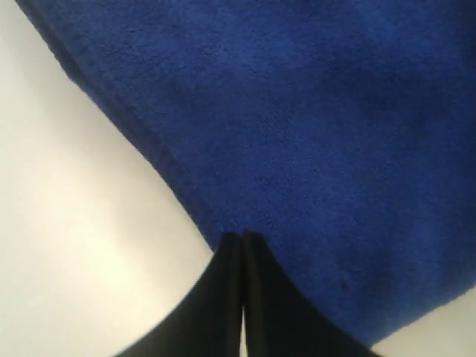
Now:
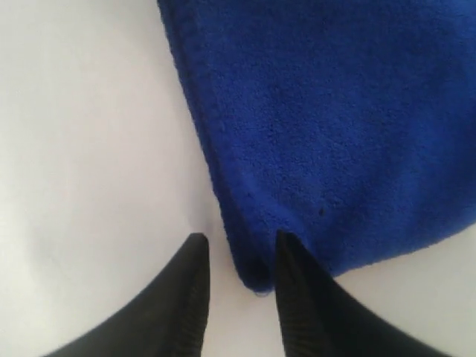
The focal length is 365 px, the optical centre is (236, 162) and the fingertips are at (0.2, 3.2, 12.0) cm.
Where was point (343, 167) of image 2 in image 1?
[352, 233]
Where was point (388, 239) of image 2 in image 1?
[422, 297]
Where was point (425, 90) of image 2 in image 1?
[412, 137]
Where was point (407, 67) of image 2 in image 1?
[384, 122]
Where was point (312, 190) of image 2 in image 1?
[327, 264]
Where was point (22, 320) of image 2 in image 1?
out of view
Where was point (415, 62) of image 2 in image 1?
[390, 116]
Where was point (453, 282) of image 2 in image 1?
out of view
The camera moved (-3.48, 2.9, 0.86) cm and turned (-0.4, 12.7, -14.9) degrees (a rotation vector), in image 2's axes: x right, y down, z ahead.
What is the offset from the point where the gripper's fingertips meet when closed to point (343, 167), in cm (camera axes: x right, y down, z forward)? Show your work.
Same point in image 1: (352, 233)
Lens distortion: small
Corrected for the turn = (352, 233) rotated by (0.4, -12.7, 14.9) degrees = (248, 244)
Shift in x = 248 − 343 = -95 px
Pixels from centre = 248 − 236 = 12 px
Depth = (focal length × move right − pixels from centre × move ahead) / shift = (365 × (-3.48) − 12 × 0.86) / (-95) = (-1270.2 − 10.32) / (-95) = -1280.52 / (-95) = 13.5 cm
Right of the camera = (x − centre x) × depth / focal length = (343 − 236) × 13.5 / 365 = 4.0 cm
Down from the camera = (y − centre y) × depth / focal length = (167 − 162) × 13.5 / 365 = 0.2 cm
From the fingertips = (right, down, depth) − fingertips = (4.0, 0.2, 13.5) − (0.2, 3.2, 12.0) = (3.8, -3.0, 1.5) cm
Between the fingers? no
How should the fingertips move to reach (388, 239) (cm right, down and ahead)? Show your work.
Same point in image 1: (422, 297)
Lens distortion: small
Corrected for the turn = (422, 297) rotated by (0.4, -12.7, 14.9) degrees = (293, 315)
Shift in x = 293 − 388 = -95 px
Pixels from centre = 293 − 236 = 57 px
Depth = (focal length × move right − pixels from centre × move ahead) / shift = (365 × (-3.48) − 57 × 0.86) / (-95) = (-1270.2 − 49.02) / (-95) = -1319.22 / (-95) = 13.9 cm
Right of the camera = (x − centre x) × depth / focal length = (388 − 236) × 13.9 / 365 = 5.8 cm
Down from the camera = (y − centre y) × depth / focal length = (239 − 162) × 13.9 / 365 = 2.9 cm
From the fingertips = (right, down, depth) − fingertips = (5.8, 2.9, 13.9) − (0.2, 3.2, 12.0) = (5.6, -0.3, 1.9) cm
Between the fingers? no
